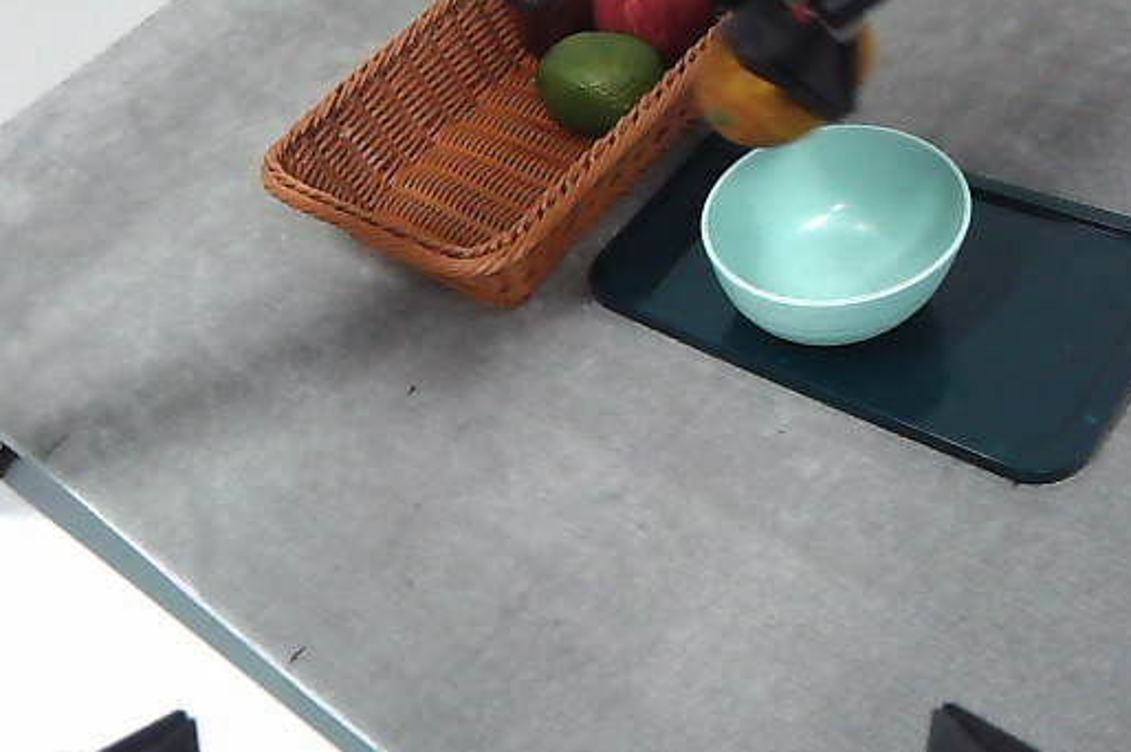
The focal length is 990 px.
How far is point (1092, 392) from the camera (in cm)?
43.9
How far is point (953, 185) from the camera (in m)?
0.454
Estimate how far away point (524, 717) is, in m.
0.415
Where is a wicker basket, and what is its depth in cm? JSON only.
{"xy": [436, 157], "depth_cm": 61.9}
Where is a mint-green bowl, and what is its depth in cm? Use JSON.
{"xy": [837, 227], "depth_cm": 51.2}
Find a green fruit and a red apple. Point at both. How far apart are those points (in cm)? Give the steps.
Green fruit: at (597, 73), depth: about 55.2 cm
Red apple: at (670, 9), depth: about 56.4 cm
Difference in the image plane: about 5.8 cm
Depth difference = 56.4 - 55.2 = 1.2 cm
Distance = sqrt(difference in the image plane^2 + depth difference^2) = sqrt(5.8^2 + 1.2^2) = 5.9 cm
